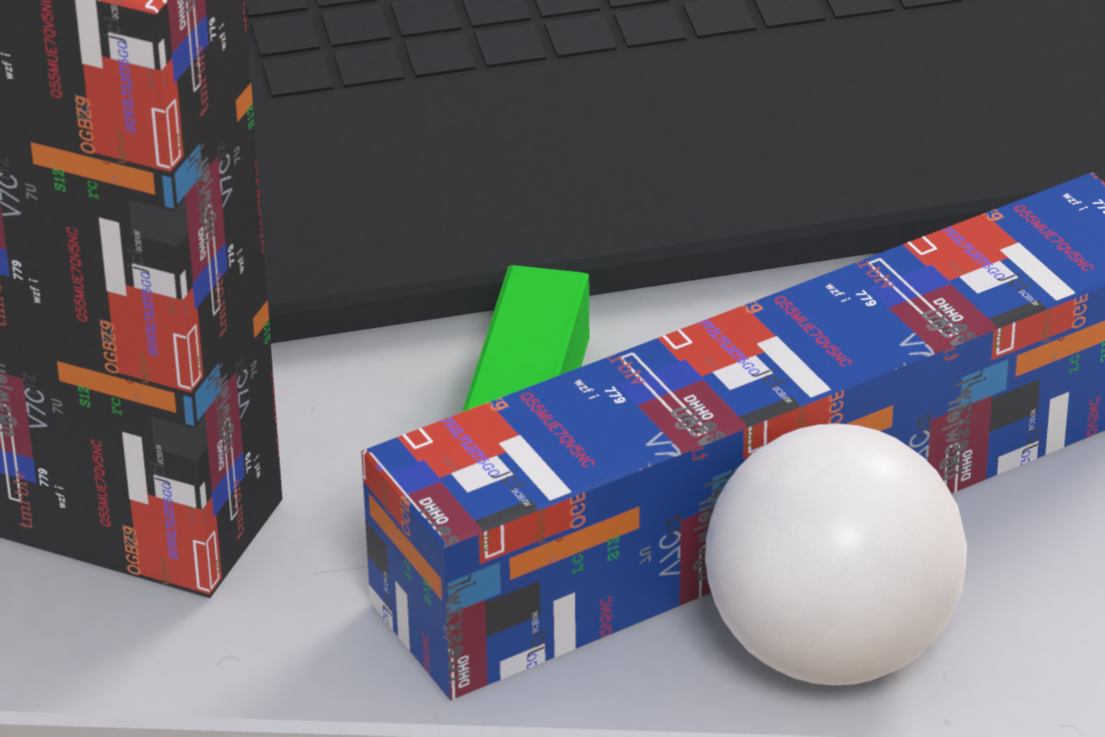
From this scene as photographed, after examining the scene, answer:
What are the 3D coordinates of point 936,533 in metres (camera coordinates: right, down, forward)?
(0.082, 0.035, 0.835)

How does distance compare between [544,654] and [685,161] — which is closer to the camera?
[544,654]

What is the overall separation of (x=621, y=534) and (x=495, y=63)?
0.208m

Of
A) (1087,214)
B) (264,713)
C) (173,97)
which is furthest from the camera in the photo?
(1087,214)

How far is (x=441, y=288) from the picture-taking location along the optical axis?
3.145ft

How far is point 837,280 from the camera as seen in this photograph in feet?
2.954

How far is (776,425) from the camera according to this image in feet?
2.841

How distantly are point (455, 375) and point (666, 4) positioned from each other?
15.2cm

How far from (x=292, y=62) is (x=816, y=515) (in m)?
0.262

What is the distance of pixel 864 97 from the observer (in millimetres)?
1016

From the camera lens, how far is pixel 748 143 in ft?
3.284

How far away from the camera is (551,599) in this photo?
85.9 centimetres

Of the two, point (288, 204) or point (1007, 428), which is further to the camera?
point (288, 204)

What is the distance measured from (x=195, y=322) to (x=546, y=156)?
179mm

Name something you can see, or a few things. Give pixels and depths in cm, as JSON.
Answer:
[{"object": "ball", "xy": [836, 554], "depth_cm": 82.6}]

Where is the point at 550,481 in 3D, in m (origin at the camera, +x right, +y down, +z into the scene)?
(0.000, 0.024, 0.847)

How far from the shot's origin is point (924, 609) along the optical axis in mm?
835

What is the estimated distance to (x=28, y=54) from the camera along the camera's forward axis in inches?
31.80
